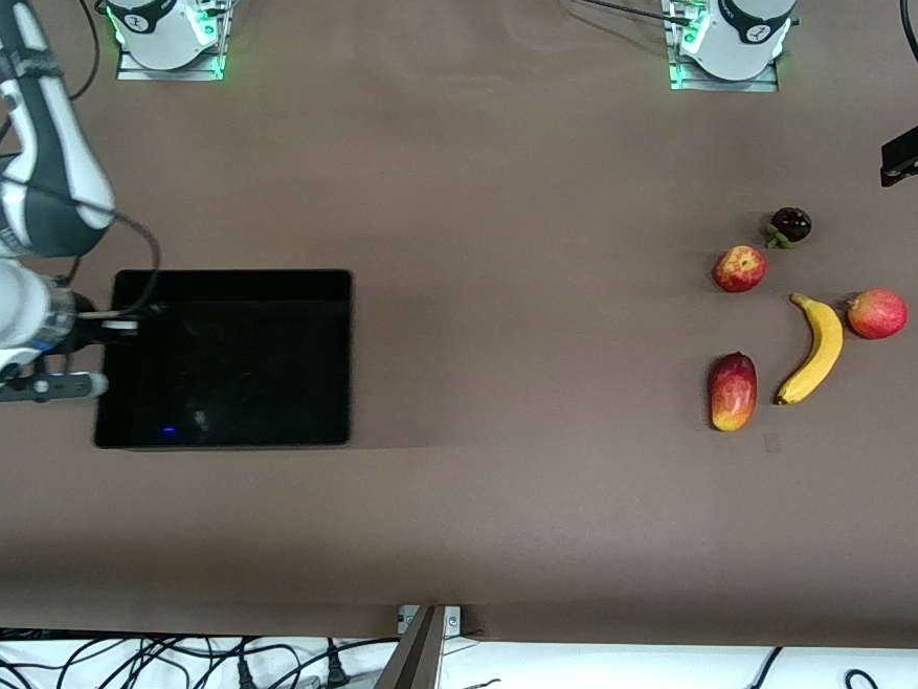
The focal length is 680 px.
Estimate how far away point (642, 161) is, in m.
1.204
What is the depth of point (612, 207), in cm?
117.6
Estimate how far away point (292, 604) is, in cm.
97.2
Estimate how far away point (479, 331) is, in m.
1.103
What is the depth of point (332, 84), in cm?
125.7
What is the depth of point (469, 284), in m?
1.128
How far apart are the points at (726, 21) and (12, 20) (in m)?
1.070
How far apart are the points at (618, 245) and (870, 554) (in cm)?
59.0
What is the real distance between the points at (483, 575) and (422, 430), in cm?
22.6
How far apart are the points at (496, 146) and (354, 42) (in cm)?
33.8
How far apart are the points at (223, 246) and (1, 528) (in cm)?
53.0
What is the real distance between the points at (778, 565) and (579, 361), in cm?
40.6
